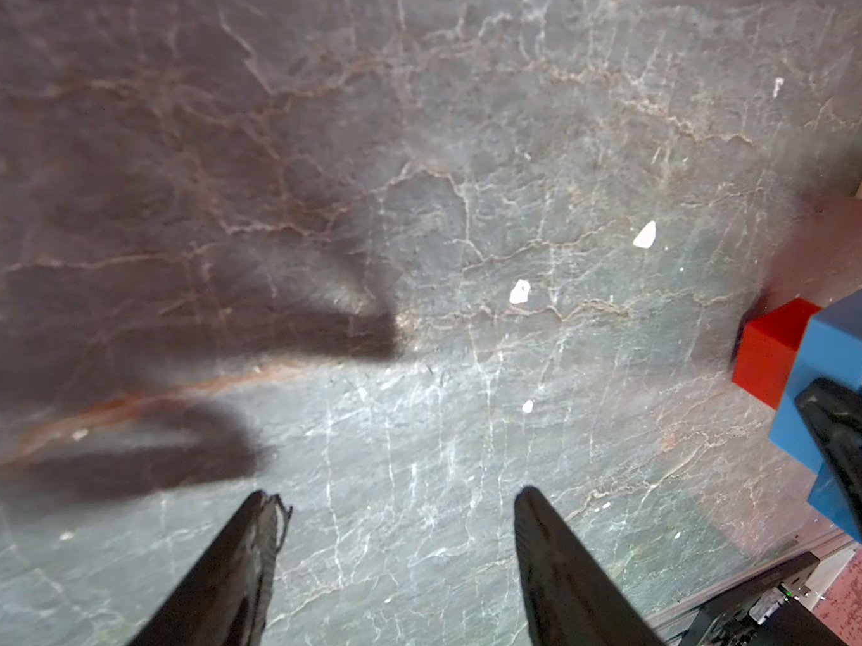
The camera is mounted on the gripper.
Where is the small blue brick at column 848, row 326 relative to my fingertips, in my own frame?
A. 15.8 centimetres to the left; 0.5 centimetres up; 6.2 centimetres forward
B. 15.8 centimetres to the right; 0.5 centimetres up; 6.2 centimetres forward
B
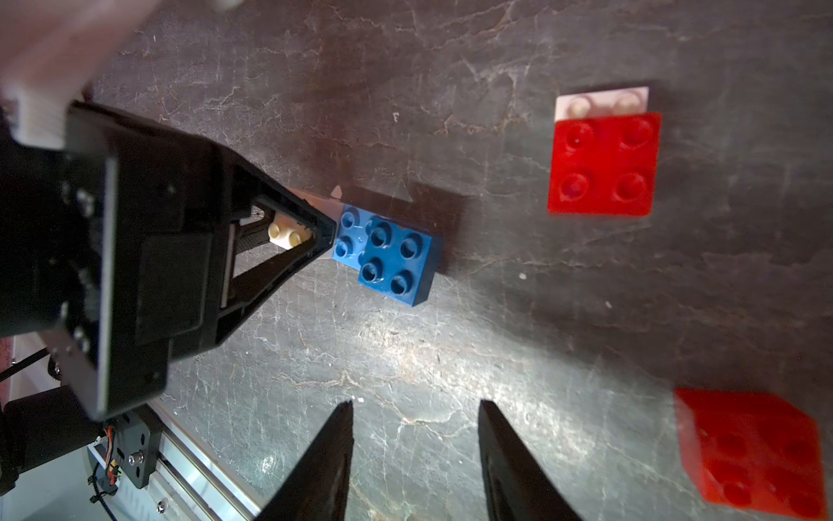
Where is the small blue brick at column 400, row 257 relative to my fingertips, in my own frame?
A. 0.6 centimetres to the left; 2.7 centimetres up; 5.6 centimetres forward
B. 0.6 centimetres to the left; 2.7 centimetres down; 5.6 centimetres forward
A
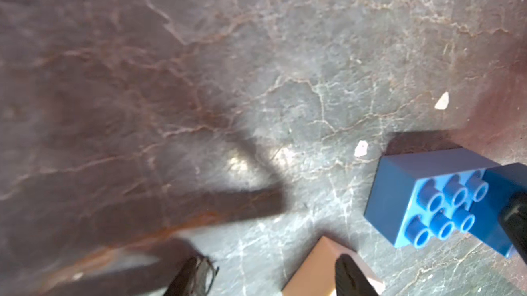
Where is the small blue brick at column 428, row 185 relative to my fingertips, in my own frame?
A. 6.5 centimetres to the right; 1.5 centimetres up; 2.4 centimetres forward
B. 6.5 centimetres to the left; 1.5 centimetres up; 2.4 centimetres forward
A
